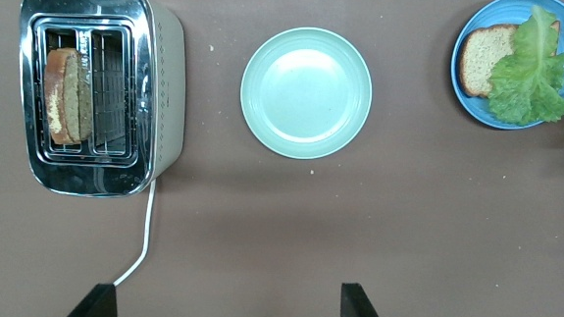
**Question:** Which way, left or right, should a helper shove the toaster, as seen by the camera, so the gap between it and the gripper grows?
**Answer:** left

**Question:** Suppose the robot wants the toaster dead centre in its view. Should it rotate the camera left or right?
**Answer:** left

